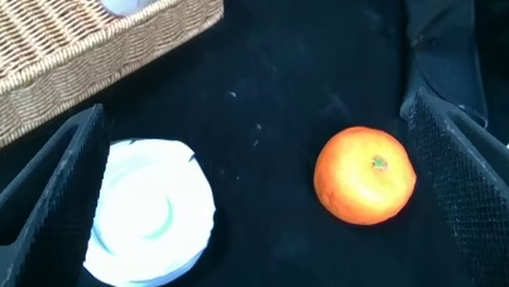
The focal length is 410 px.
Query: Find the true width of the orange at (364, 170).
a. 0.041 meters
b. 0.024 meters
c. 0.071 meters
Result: c.
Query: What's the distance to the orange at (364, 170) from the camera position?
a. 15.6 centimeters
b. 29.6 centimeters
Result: b.
